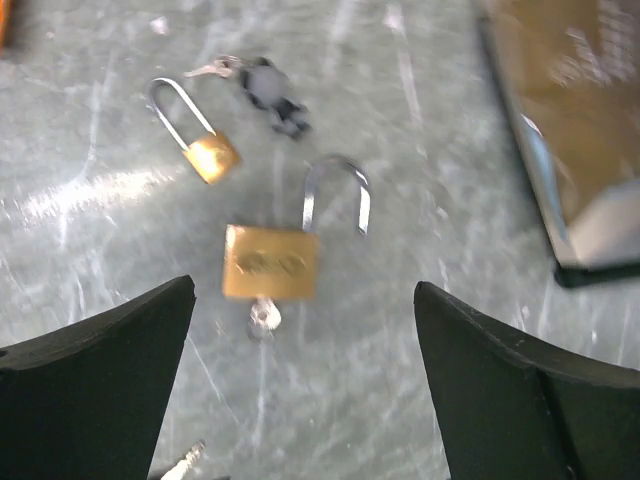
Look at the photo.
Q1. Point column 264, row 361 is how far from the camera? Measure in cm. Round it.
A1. 30

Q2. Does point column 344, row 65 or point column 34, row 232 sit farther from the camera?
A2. point column 344, row 65

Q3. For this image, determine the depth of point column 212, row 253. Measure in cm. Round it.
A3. 28

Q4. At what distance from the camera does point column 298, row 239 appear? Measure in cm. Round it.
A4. 29

